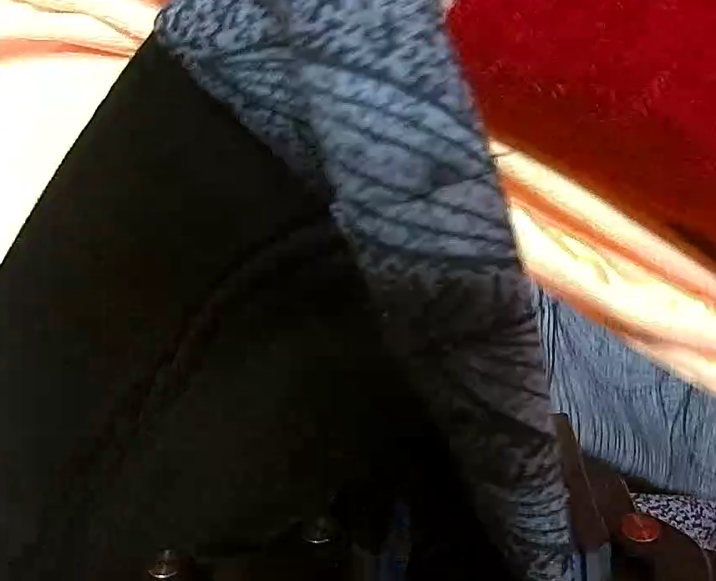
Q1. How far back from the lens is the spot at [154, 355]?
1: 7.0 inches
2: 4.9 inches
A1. 2

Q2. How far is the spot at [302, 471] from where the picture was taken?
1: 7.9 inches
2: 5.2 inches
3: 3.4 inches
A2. 2

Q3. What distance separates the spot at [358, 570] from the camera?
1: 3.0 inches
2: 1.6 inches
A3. 1

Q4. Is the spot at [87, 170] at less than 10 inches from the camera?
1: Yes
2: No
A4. 1

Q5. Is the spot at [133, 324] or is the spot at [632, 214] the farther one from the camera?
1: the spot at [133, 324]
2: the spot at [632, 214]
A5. 2

